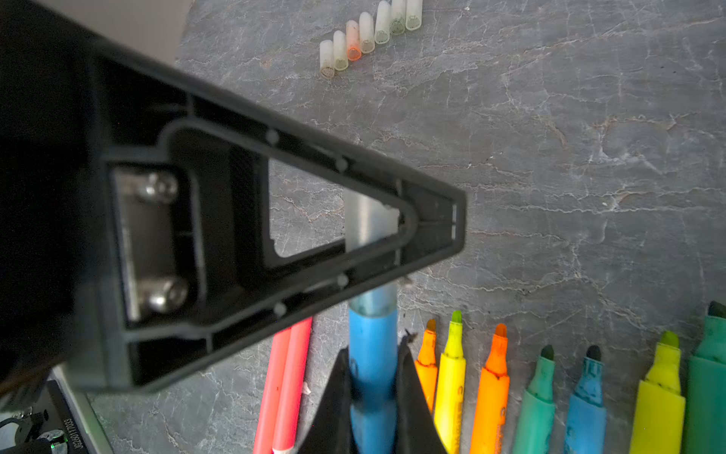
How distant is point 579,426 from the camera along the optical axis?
0.13m

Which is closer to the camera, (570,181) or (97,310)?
(97,310)

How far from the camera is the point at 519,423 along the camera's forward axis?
0.14 metres

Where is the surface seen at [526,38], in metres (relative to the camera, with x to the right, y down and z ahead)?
(0.122, -0.134, 0.204)

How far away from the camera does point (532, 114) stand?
0.615ft

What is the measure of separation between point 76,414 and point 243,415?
9.53 inches

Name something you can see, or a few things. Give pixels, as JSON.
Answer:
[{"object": "blue pen", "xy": [373, 369]}]

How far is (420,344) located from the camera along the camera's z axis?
0.18 metres

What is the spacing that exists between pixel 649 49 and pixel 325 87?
0.851 feet

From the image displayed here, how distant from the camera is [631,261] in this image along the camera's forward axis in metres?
0.15

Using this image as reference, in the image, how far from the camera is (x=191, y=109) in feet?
0.18

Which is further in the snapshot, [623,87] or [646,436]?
[623,87]

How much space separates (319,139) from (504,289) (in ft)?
0.51

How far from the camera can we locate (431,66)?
0.760ft

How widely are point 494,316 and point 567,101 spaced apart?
0.15m

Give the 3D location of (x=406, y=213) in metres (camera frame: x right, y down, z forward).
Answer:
(0.009, -0.001, 0.069)

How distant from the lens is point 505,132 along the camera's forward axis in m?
0.19

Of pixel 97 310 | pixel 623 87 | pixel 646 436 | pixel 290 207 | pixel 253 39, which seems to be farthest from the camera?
pixel 253 39
